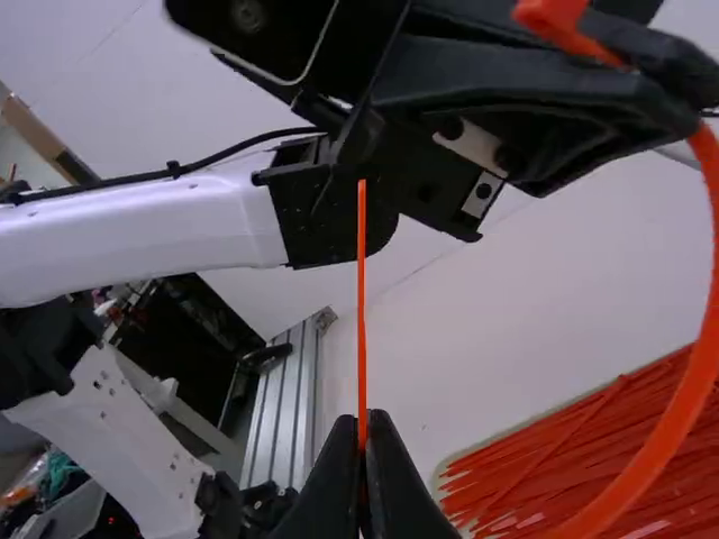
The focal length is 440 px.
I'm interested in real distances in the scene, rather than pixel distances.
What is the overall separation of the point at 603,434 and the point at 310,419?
40.7 centimetres

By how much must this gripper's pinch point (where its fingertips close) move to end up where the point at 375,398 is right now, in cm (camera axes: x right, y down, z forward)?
(2.2, 15.1, 57.0)

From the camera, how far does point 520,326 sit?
60.0cm

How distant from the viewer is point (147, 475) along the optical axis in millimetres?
358

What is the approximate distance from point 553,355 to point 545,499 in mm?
176

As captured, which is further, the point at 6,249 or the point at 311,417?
the point at 311,417

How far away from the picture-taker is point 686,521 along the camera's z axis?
1.129 ft

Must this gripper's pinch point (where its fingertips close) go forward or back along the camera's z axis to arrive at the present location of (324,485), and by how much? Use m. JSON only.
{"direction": "back", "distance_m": 0.031}

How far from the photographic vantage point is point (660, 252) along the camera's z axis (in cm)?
55.4

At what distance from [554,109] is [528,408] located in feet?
1.590

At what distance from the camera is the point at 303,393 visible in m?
0.718

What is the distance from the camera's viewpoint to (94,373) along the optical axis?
327 mm

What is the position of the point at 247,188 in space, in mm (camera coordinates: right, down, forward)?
(-58, -44, 225)

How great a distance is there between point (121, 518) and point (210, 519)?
13.5 cm

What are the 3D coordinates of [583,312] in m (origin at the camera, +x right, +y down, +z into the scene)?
(0.282, 0.048, 0.555)

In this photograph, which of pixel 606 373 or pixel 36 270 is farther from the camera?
pixel 606 373

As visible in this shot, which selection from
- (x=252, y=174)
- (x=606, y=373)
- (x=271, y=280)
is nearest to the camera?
(x=252, y=174)

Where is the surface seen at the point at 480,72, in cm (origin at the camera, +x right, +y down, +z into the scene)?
(2.5, -4.2, 9.2)

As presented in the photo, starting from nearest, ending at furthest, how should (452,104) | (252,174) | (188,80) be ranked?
(452,104), (252,174), (188,80)

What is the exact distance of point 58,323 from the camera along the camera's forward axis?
0.303m

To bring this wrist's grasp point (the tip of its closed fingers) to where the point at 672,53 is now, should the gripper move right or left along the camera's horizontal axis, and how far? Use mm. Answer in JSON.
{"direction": "right", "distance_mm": 44}

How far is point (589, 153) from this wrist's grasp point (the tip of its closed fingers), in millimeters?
82

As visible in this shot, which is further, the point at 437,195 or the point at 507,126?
the point at 437,195

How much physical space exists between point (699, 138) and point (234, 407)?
2373 mm

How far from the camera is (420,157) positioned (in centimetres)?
14.3

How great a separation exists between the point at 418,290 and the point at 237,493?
0.469 metres

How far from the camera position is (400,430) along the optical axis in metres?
0.590
